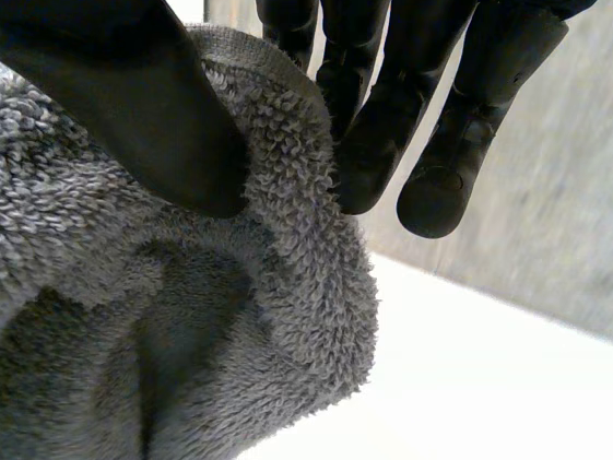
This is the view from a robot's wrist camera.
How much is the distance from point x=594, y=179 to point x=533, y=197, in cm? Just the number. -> 6.9
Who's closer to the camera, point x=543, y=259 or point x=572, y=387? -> point x=572, y=387
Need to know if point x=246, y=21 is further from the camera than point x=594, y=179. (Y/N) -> Y
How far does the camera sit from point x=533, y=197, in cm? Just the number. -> 56.4
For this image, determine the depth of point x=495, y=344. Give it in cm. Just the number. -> 52.1
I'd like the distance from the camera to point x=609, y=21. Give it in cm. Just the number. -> 48.1
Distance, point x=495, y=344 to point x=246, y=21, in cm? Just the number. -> 70.8
